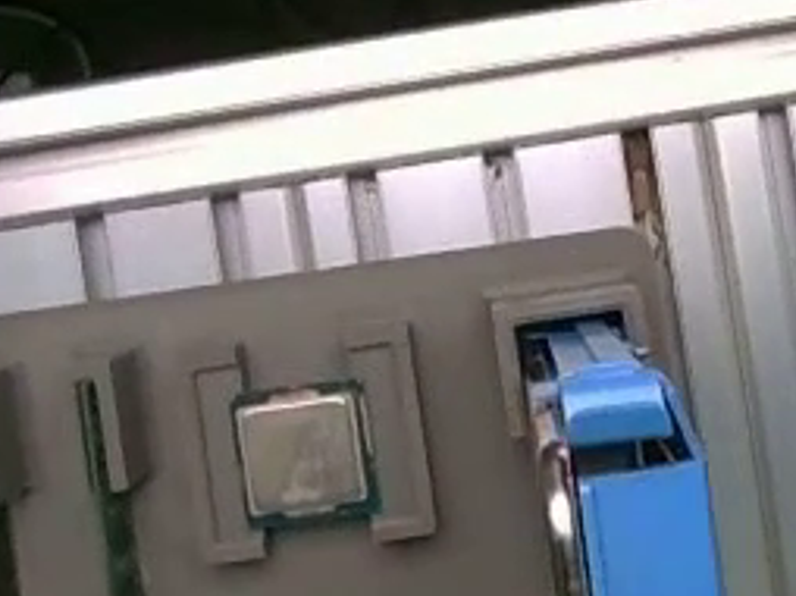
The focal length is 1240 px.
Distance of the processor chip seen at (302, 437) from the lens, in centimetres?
33.7 centimetres

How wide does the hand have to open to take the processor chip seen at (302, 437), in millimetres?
34 millimetres

